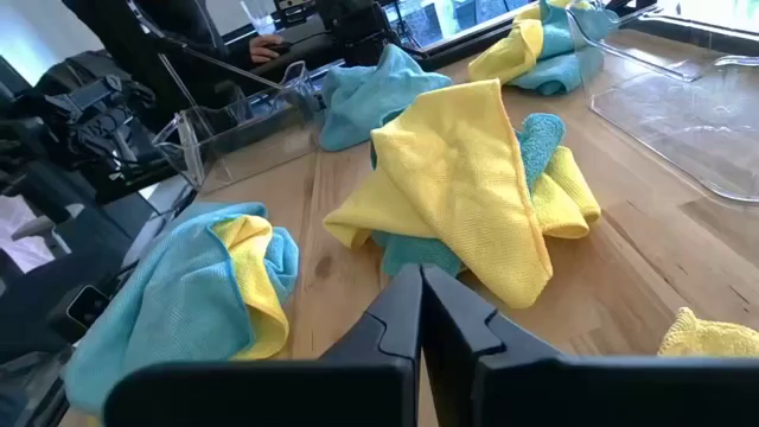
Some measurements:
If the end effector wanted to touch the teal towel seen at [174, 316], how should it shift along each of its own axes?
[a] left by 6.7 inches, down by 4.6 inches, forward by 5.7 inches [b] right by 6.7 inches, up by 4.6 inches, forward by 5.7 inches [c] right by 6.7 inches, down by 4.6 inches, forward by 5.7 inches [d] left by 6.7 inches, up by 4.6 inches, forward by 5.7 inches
[a] left by 6.7 inches, down by 4.6 inches, forward by 5.7 inches
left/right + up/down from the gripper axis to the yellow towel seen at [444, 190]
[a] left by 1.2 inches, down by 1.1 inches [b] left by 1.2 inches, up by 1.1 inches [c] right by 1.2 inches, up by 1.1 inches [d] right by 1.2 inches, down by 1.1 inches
[d] right by 1.2 inches, down by 1.1 inches
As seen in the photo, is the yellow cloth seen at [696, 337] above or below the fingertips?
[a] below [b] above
[a] below
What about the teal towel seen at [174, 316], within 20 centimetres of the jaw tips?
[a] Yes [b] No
[b] No
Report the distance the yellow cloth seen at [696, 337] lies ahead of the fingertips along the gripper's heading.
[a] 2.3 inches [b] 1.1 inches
[a] 2.3 inches
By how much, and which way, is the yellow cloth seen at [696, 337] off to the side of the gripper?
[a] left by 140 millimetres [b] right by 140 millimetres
[b] right by 140 millimetres
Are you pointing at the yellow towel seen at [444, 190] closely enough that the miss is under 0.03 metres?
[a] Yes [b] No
[b] No
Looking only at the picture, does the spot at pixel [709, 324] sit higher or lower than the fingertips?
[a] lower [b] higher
[a] lower
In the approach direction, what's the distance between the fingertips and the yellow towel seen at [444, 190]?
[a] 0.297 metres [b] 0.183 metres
[b] 0.183 metres
